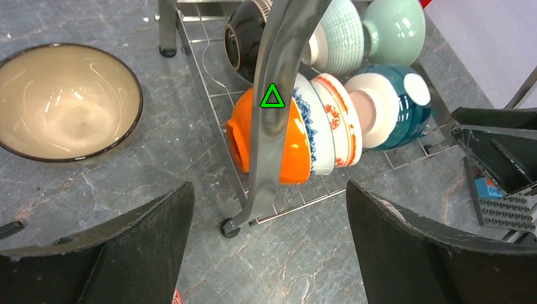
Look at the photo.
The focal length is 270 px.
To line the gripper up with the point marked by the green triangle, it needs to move 0.2 cm to the right.
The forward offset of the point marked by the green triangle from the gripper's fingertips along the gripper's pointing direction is 3.0 cm.
